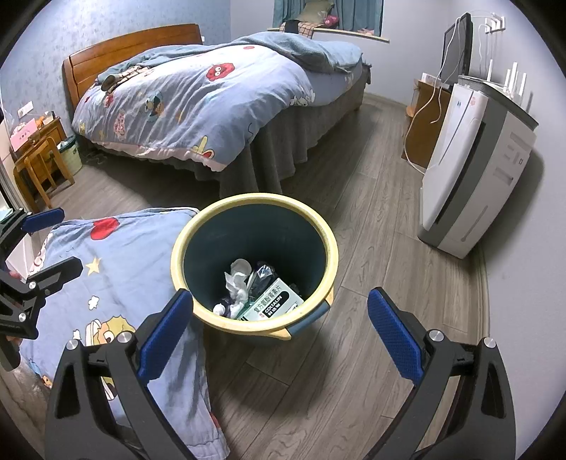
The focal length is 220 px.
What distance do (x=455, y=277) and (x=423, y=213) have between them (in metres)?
0.27

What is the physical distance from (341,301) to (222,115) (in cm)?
51.9

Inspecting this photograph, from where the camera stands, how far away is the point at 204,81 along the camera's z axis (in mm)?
429

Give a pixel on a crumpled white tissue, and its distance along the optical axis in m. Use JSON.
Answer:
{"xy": [236, 280], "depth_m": 0.435}

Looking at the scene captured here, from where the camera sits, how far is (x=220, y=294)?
449mm

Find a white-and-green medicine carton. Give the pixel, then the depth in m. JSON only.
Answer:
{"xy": [274, 303], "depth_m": 0.416}

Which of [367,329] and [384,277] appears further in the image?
[384,277]

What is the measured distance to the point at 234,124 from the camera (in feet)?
1.18

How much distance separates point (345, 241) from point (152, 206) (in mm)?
754

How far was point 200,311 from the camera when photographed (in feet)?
0.83

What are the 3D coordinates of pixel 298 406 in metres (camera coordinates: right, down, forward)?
(0.040, 0.381, 0.363)

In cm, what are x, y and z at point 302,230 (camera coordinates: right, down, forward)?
(4.1, -0.2, 40.0)

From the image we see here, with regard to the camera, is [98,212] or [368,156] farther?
[368,156]

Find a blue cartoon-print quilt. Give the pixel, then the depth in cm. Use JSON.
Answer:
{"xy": [116, 269], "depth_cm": 32.2}

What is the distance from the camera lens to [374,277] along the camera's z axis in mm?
588

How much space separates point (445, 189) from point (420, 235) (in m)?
0.21

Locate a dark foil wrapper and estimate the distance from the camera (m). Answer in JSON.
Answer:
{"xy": [263, 271], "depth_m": 0.456}

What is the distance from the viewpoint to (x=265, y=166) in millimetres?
538

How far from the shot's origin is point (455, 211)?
53.3cm

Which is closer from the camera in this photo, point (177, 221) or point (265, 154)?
point (177, 221)

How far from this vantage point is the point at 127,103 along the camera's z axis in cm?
64.2
